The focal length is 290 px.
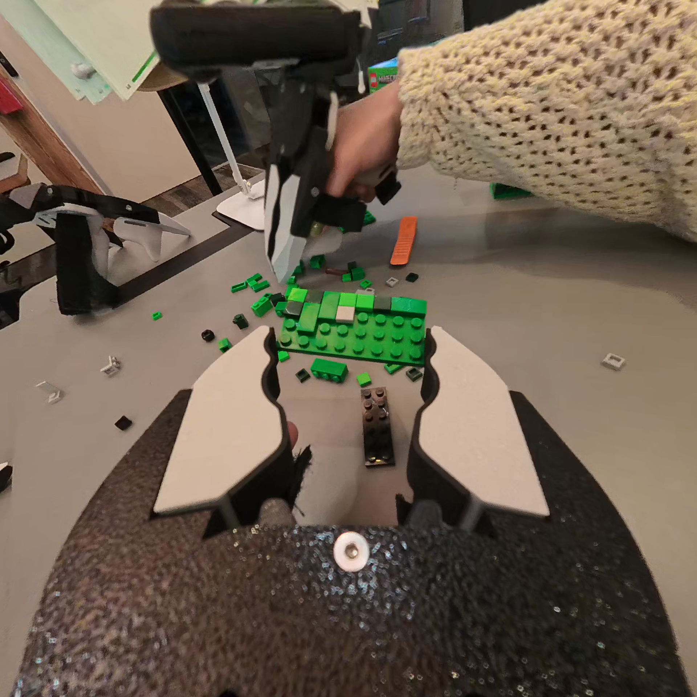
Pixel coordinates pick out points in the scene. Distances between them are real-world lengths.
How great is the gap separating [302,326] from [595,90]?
0.217 m

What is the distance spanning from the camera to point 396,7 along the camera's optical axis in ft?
9.639

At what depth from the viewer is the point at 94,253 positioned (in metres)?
0.329

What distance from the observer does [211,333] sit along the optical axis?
0.252 meters

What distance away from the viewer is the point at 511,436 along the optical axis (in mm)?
75

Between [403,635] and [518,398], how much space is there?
0.068 metres

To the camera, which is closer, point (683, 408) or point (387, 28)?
point (683, 408)

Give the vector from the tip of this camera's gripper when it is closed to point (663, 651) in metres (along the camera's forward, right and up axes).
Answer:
(-0.101, 0.045, -0.053)

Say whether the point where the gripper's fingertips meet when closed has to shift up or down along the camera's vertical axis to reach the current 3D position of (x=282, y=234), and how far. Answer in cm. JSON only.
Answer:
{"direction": "up", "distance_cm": 8.6}

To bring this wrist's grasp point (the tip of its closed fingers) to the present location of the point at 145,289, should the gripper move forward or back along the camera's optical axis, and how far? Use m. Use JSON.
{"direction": "forward", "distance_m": 0.194}

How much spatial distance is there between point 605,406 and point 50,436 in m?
0.370

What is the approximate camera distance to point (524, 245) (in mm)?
252

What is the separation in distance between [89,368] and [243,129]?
398.5cm

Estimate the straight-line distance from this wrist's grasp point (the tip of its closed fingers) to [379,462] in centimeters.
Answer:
7.3

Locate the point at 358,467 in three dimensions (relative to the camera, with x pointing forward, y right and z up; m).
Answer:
(0.162, 0.005, -0.066)

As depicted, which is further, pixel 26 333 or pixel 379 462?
pixel 26 333

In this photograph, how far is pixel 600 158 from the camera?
0.184 meters

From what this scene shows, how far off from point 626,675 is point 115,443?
0.857ft

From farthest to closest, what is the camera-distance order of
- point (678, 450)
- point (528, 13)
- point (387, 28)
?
point (387, 28) > point (528, 13) > point (678, 450)

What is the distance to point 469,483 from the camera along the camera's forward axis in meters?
0.064

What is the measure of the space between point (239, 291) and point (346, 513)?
232 mm

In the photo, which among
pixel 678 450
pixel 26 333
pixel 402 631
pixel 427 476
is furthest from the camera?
pixel 26 333

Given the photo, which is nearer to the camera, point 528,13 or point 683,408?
point 683,408

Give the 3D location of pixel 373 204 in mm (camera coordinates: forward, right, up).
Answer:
(359, 31, 176)

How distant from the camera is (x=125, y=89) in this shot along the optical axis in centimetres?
25.3

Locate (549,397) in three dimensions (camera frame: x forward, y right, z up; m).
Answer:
(0.164, 0.113, -0.028)

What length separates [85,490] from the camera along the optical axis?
186 mm
